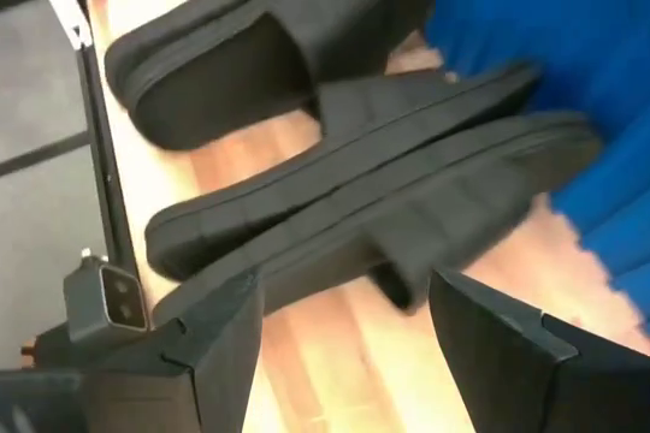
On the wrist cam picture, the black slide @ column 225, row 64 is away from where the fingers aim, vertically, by 2.3 inches up.
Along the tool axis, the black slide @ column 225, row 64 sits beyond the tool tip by 8.3 inches.
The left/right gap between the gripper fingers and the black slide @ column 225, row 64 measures 3.1 inches left.
